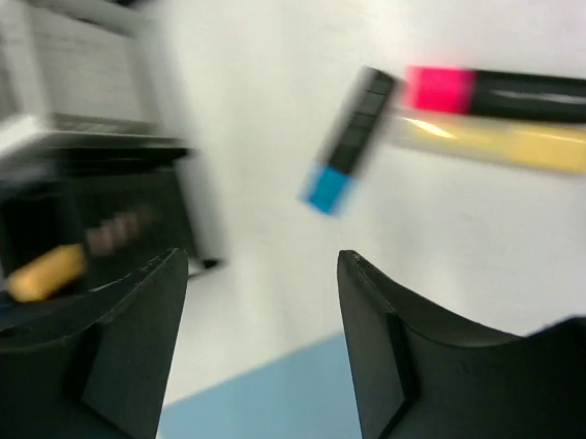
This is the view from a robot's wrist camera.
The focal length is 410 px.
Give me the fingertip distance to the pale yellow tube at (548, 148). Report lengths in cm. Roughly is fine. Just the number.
19

